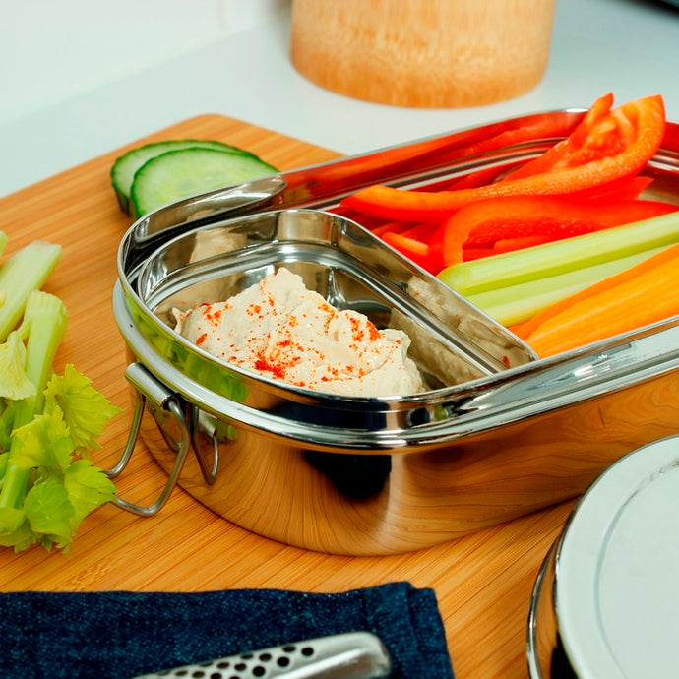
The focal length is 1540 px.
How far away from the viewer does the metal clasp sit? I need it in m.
0.390 metres, roughly.
